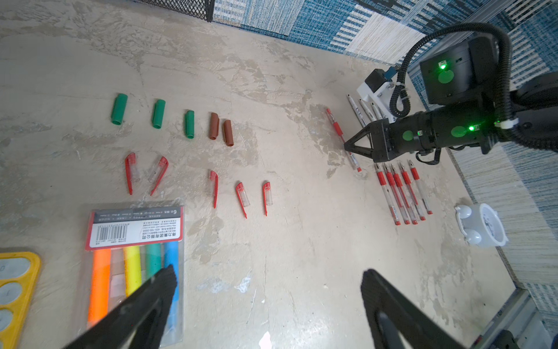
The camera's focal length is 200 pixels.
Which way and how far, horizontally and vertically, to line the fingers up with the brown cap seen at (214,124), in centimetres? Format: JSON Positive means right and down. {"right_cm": -9.0, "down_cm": -0.6}
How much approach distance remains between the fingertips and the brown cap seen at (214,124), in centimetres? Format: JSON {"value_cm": 25.2}
